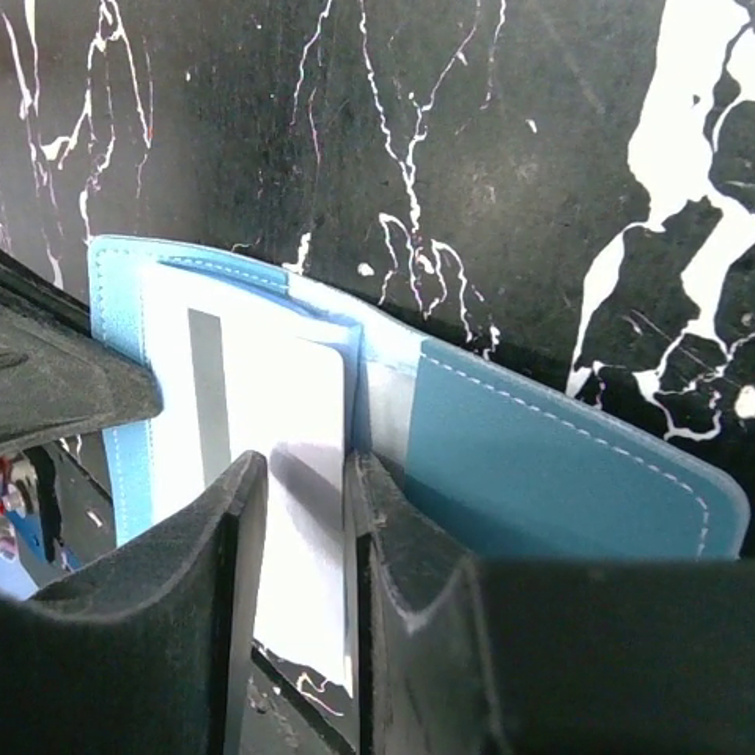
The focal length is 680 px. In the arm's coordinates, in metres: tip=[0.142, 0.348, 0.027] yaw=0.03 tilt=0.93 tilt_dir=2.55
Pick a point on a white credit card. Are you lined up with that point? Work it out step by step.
White credit card: pixel (250, 378)
Spot straight below the gripper: (311, 460)
Offset right in the image ≈ -0.019 m
Offset up in the image ≈ 0.016 m
Image right, in the arm's axes = (cos(yaw), sin(yaw)) = (cos(0.03), sin(0.03)) = (1.000, 0.030)
Image up, in the arm's axes = (-sin(yaw), cos(yaw)) = (-0.030, 1.000)
Move = offset right × image right + offset up × image up = -0.019 × (1.000, 0.030) + 0.016 × (-0.030, 1.000) = (-0.019, 0.015) m
Goal = tip + move = (0.142, 0.348) + (-0.019, 0.015) = (0.123, 0.363) m
Length of the move = √((-0.019)² + 0.015²) = 0.024 m
Lined up (within 0.02 m)? 0.024 ≥ 0.02, so no
